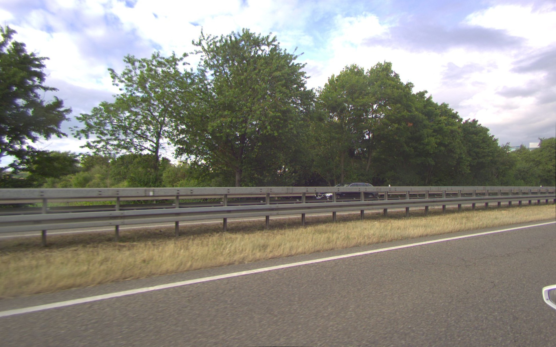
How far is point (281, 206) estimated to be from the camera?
8.53 meters

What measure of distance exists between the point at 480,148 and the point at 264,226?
36.5 m

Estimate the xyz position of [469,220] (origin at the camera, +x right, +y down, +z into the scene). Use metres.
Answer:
(6.12, 1.40, 9.20)

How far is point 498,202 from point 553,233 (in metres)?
11.1

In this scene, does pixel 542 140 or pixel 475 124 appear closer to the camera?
pixel 475 124

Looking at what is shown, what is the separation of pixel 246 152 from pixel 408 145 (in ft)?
57.1

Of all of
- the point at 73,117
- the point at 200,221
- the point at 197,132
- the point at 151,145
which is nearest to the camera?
the point at 200,221

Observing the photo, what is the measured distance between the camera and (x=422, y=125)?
30.0m

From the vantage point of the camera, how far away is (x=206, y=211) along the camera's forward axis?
7.36 m

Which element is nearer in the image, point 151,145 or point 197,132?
point 151,145

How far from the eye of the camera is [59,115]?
1642 cm

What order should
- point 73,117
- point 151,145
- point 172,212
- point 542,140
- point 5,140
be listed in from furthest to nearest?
point 542,140 → point 151,145 → point 73,117 → point 5,140 → point 172,212

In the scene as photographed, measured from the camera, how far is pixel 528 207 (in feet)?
46.8

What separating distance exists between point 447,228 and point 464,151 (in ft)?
103

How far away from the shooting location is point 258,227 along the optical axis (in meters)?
8.56

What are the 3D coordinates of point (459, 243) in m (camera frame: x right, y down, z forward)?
(4.02, 1.45, 6.40)

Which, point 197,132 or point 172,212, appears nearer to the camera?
point 172,212

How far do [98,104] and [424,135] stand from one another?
90.4 ft

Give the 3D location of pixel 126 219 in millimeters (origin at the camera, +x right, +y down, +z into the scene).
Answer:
(-3420, 949, 6365)

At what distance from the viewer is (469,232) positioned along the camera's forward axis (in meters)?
7.65

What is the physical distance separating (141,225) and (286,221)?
4.28 m

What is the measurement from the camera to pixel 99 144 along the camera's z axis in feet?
59.7

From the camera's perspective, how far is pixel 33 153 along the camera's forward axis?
17.6 m
